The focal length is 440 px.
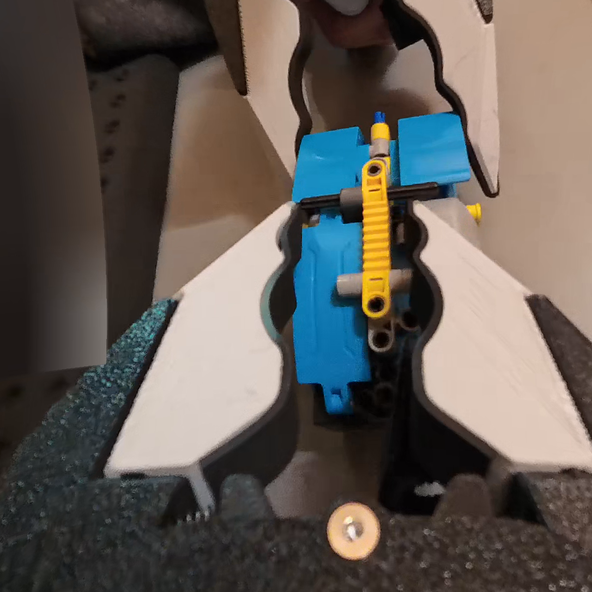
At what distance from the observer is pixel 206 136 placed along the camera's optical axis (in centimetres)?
26.9

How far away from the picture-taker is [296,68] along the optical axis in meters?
0.172

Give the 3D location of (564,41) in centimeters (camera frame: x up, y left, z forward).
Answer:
(13.6, -14.3, 20.3)

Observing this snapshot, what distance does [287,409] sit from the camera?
7.5 cm

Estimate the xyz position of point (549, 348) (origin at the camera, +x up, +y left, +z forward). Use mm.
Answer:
(-10, -47, 76)

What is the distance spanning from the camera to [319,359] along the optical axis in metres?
0.142

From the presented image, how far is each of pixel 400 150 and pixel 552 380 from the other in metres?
0.108

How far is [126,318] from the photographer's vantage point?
226 mm

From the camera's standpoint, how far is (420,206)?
0.399 feet

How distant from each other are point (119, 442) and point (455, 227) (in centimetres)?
11.0

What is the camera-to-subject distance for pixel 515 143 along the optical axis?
19.5cm

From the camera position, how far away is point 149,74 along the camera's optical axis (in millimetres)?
280

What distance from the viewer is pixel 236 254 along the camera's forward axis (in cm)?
10.9

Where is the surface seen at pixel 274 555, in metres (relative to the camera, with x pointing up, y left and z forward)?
(-0.029, 0.002, 0.054)
